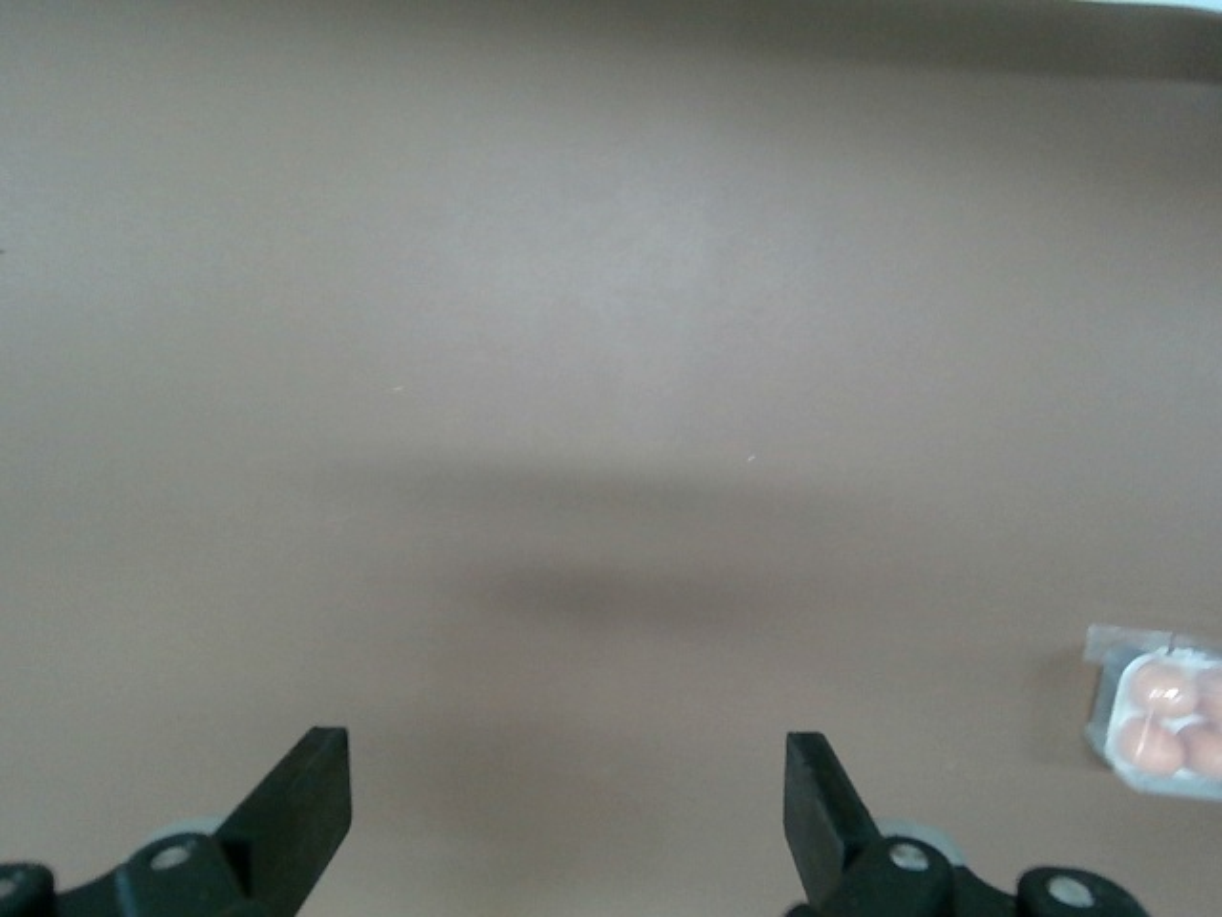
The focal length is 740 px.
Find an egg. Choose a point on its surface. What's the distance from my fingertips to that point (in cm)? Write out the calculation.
Where the fingertips would meet: pixel (570, 746), depth ≈ 16.4 cm
Egg: pixel (1159, 688), depth ≈ 55.4 cm
Ahead = object depth - fingertip depth = 55.4 - 16.4 = 39.0 cm
Right of the fingertips ≈ 42.0 cm
Down from the fingertips ≈ 10.5 cm
Distance = √(ahead² + right² + down²) = √(39.0² + 42.0² + 10.5²) = 58.3 cm
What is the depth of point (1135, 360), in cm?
55.7
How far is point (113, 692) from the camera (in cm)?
60.0
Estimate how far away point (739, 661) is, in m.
0.594
